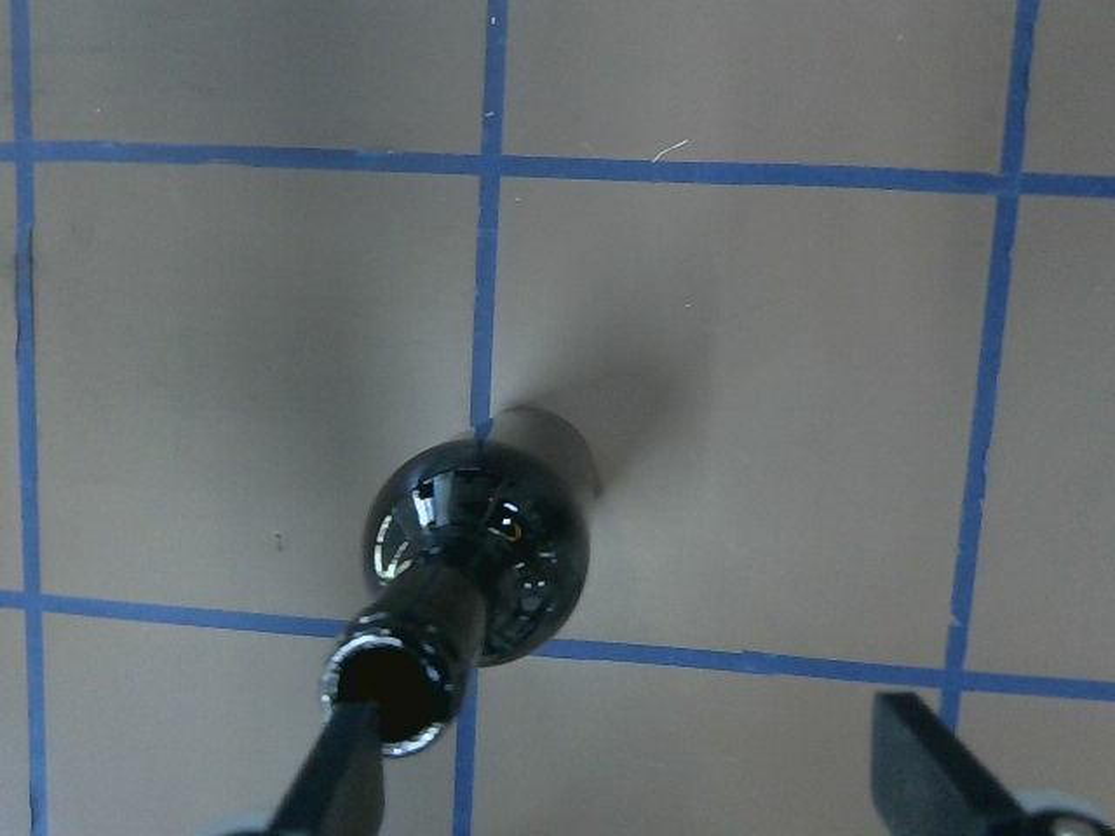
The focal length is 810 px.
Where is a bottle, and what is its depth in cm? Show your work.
Pixel: (474, 532)
Endpoints: (362, 554), (570, 613)
Size in the image = √((570 − 362)² + (613 − 554)²) = 216 px
Actual size ≈ 6.7 cm
Depth = focal length × actual size ÷ size in the image = 810 × 6.7 ÷ 216 = 25.1 cm
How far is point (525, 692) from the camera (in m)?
0.414
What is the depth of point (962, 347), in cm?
37.7
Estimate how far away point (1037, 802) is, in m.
0.397
